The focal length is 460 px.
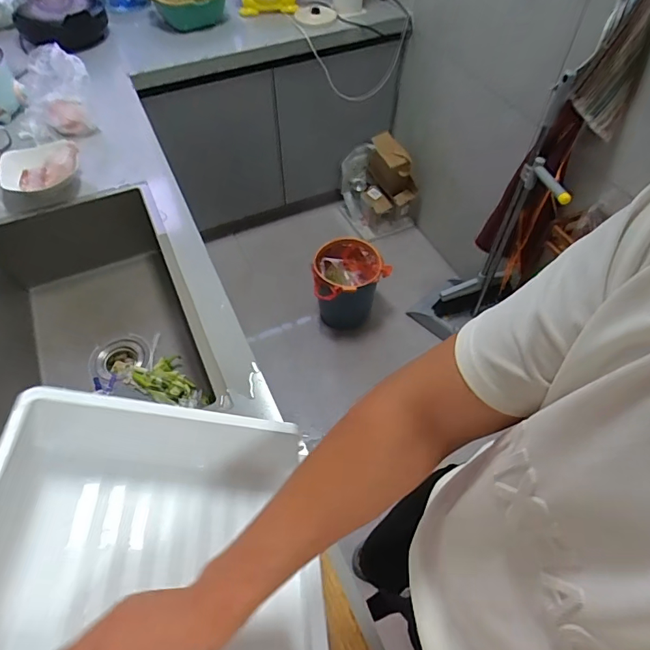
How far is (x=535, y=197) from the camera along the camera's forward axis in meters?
1.431

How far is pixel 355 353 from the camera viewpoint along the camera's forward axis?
1869 mm

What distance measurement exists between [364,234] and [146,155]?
3.980 ft

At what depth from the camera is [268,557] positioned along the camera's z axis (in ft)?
1.295

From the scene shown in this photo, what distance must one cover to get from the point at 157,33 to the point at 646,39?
1641 mm

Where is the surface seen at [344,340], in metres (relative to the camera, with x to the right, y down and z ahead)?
(0.078, 0.062, 1.873)

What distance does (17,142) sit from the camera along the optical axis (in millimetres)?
1215

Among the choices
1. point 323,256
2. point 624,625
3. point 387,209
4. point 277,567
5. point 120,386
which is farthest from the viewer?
point 387,209

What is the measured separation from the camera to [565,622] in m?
0.292

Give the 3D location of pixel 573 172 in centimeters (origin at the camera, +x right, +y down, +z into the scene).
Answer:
(72.0, -44.1, 133.3)

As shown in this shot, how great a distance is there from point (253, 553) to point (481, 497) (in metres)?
0.198

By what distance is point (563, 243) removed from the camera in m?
1.345

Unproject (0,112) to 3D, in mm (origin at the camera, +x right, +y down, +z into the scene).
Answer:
(-884, -579, 1253)

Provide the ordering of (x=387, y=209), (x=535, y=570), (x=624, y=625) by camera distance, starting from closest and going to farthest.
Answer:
(x=624, y=625) < (x=535, y=570) < (x=387, y=209)

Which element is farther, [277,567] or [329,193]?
[329,193]

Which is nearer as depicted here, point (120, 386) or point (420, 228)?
point (120, 386)

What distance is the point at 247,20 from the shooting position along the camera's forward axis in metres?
1.771

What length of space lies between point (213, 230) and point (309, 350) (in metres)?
0.780

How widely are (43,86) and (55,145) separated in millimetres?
329

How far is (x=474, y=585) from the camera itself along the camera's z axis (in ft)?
1.267

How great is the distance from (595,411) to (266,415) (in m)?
0.602

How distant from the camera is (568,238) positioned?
1.344 meters
